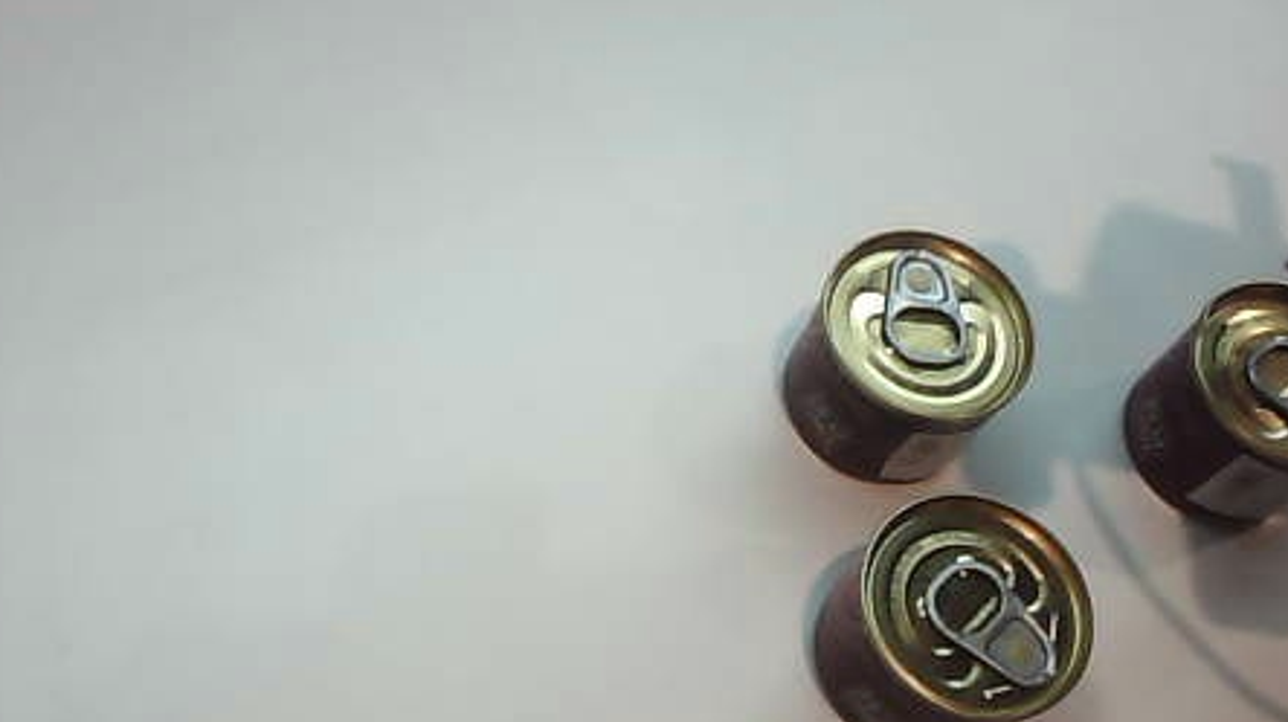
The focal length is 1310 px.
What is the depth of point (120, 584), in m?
0.294
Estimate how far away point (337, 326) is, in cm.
33.1
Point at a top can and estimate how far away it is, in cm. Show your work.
Pixel: (926, 320)
Edge pixels: (850, 251), (1004, 405)
Apparent size = √((1004 - 850)² + (405 - 251)²) = 218 px
Real size ≈ 5.3 cm
Depth = focal length · real size / apparent size = 1310 · 5.3 / 218 = 31.8 cm
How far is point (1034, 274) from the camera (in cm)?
38.0
